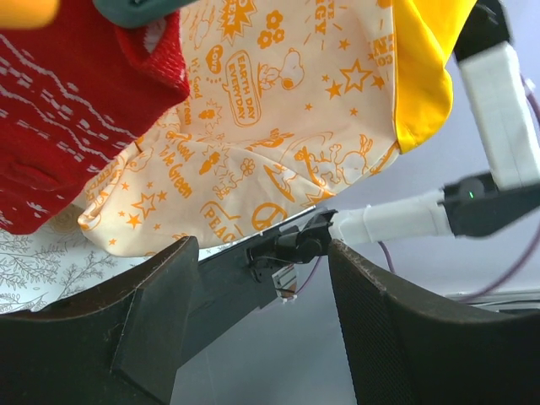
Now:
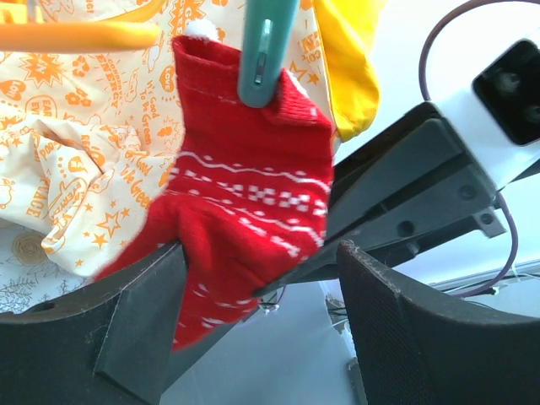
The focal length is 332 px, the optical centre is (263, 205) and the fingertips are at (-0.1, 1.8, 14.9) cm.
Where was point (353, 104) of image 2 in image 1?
[419, 116]
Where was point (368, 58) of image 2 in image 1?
[445, 69]
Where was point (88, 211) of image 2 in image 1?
[124, 190]
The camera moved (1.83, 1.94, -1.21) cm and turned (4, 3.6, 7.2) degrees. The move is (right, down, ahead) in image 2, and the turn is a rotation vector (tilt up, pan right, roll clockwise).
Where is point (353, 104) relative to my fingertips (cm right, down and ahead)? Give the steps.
Match in image 1: (419, 116)
Lens distortion: small
With the camera's turn undone = (419, 116) rotated by (-4, -3.6, -7.2) degrees = (382, 126)
Parallax in x = 382 - 353 = 29 px
Pixels from centre = 382 - 263 = 119 px
Depth = (focal length * move right - pixels from centre * move ahead) / parallax = (332 * 1.83 - 119 * (-1.21)) / 29 = (607.56 - (-143.99)) / 29 = 751.55 / 29 = 25.9 cm
Right of the camera = (x - centre x) * depth / focal length = (353 - 263) * 25.9 / 332 = 7.0 cm
Down from the camera = (y - centre y) * depth / focal length = (104 - 205) * 25.9 / 332 = -7.9 cm
From the fingertips = (right, down, depth) - fingertips = (7.0, -7.9, 25.9) - (-0.1, 1.8, 14.9) = (7.1, -9.7, 11.0) cm
Would the fingertips close on that exact spot? no
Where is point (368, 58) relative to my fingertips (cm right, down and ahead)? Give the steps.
Match in image 1: (445, 69)
Lens distortion: small
With the camera's turn undone = (445, 69) rotated by (-4, -3.6, -7.2) degrees = (399, 80)
Parallax in x = 399 - 368 = 31 px
Pixels from centre = 399 - 263 = 136 px
Depth = (focal length * move right - pixels from centre * move ahead) / parallax = (332 * 1.83 - 136 * (-1.21)) / 31 = (607.56 - (-164.56)) / 31 = 772.12 / 31 = 24.9 cm
Right of the camera = (x - centre x) * depth / focal length = (368 - 263) * 24.9 / 332 = 7.9 cm
Down from the camera = (y - centre y) * depth / focal length = (58 - 205) * 24.9 / 332 = -11.0 cm
From the fingertips = (right, down, depth) - fingertips = (7.9, -11.0, 24.9) - (-0.1, 1.8, 14.9) = (8.0, -12.8, 10.0) cm
Would the fingertips close on that exact spot? no
